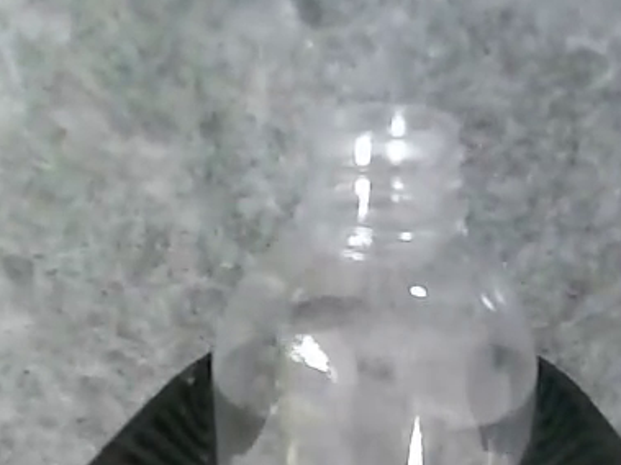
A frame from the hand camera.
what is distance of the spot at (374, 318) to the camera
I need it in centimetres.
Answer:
Close to 10.7 centimetres.
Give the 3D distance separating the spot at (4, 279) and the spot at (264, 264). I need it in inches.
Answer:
I get 1.6 inches.
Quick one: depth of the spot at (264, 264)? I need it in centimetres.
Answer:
Somewhere near 11.1 centimetres.
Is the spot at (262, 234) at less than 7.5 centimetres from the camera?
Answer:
No
